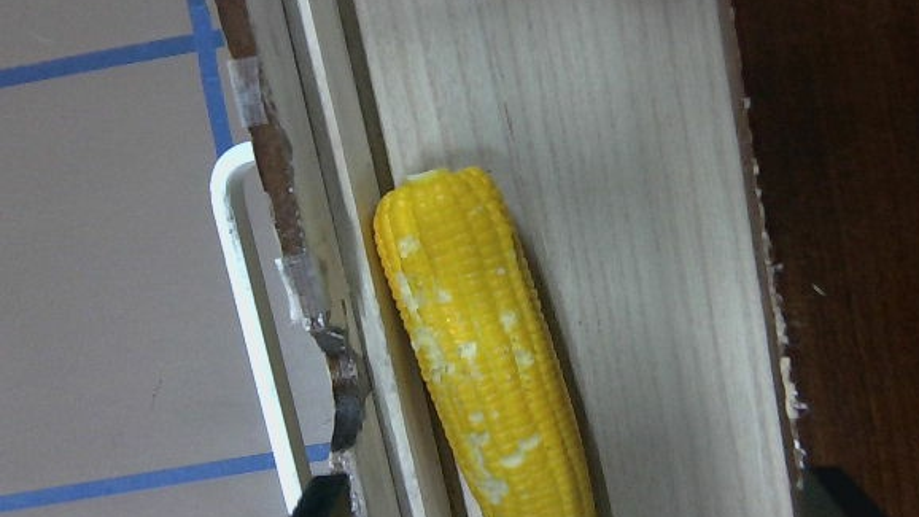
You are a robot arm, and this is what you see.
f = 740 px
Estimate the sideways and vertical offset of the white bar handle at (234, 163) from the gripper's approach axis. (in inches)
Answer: Left 4.5in, then up 2.6in
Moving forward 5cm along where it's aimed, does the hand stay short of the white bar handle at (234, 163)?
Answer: Yes
